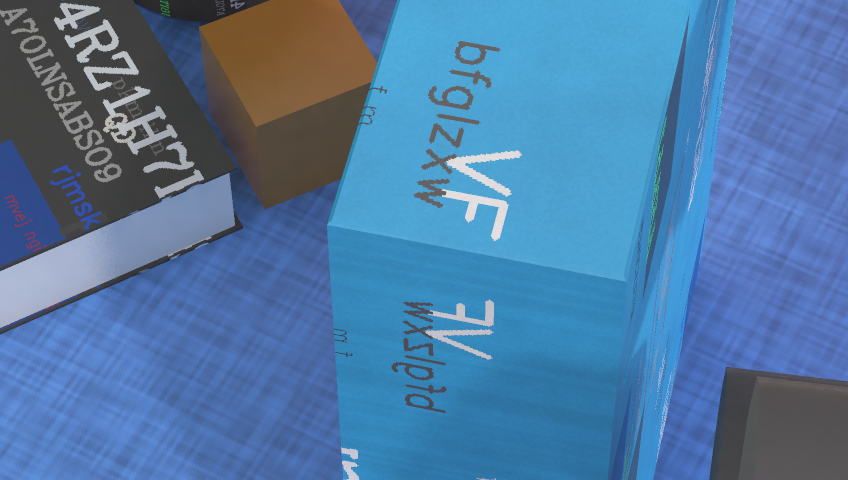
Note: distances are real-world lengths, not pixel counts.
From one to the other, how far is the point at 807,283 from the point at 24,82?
0.811 ft

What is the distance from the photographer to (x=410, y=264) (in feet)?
1.654

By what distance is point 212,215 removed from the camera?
0.831 metres

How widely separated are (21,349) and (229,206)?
7.7 centimetres

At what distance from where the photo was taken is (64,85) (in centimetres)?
83.3

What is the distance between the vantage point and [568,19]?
1.726 ft

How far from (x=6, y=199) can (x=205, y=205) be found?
60mm

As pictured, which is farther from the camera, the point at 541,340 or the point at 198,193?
the point at 198,193

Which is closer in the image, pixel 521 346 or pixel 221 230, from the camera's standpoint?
pixel 521 346

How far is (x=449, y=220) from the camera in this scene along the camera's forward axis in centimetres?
49.9

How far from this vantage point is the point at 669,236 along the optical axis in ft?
2.021

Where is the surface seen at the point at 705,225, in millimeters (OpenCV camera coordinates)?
(87, -4, 841)

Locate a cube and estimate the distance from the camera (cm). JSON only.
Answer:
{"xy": [287, 92], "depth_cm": 81.7}

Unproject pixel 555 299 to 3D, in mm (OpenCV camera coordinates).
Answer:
(24, 11, 502)

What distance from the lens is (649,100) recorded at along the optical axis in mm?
515

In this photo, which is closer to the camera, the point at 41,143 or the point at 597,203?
the point at 597,203

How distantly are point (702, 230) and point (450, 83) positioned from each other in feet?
0.983

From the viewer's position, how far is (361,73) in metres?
0.821
